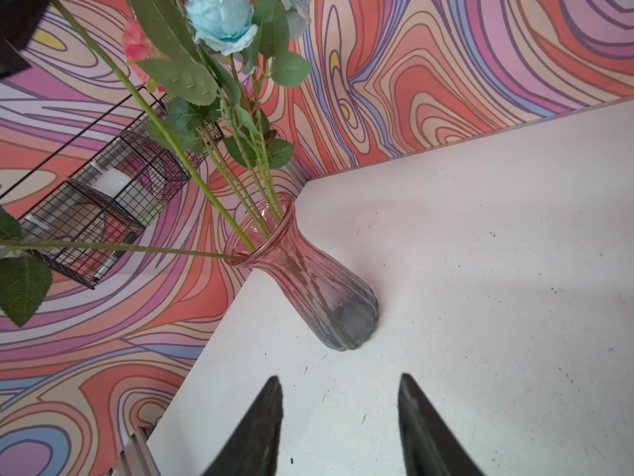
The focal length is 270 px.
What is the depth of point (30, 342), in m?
0.47
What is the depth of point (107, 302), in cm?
55.0
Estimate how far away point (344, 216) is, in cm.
61.5
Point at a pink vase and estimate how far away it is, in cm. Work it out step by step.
Pixel: (335, 301)
Opposite edges: (246, 218), (375, 325)
Apparent size = √((375 − 246)² + (325 − 218)²) = 168 px
Actual size ≈ 21.8 cm
Depth = focal length × actual size ÷ apparent size = 270 × 21.8 ÷ 168 = 35.0 cm
